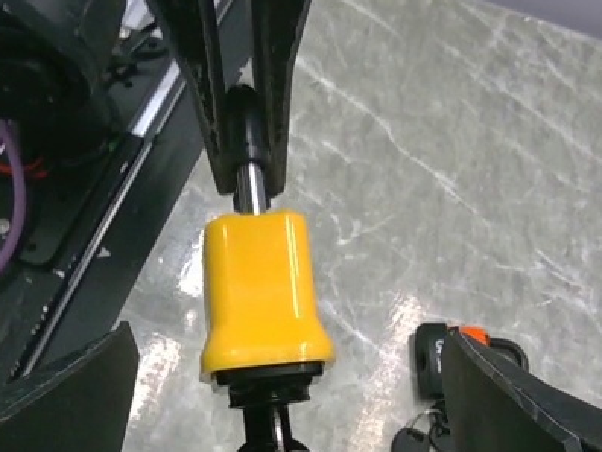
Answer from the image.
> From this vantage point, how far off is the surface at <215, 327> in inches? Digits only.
4.9
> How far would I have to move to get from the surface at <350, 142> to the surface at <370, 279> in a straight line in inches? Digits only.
4.3
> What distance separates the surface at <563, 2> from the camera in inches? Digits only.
21.1
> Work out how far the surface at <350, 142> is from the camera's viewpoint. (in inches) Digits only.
17.8
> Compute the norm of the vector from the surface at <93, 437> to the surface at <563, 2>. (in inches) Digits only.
21.8
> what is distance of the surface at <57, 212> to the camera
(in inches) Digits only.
15.8
